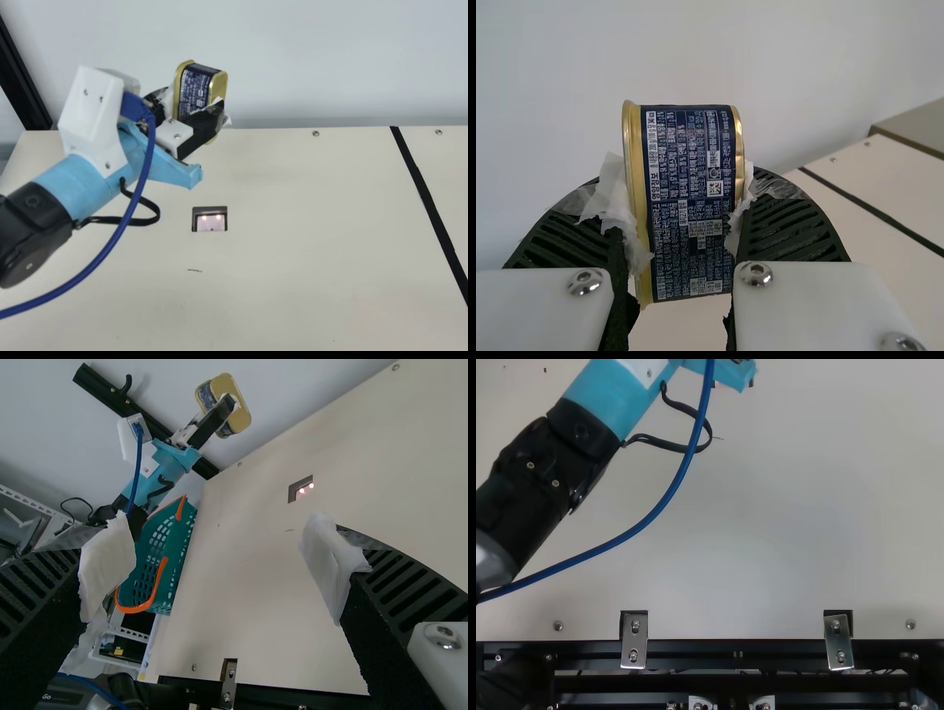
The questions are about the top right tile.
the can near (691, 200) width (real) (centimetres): 4.2
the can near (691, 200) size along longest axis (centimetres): 7.7
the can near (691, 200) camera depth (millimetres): 108
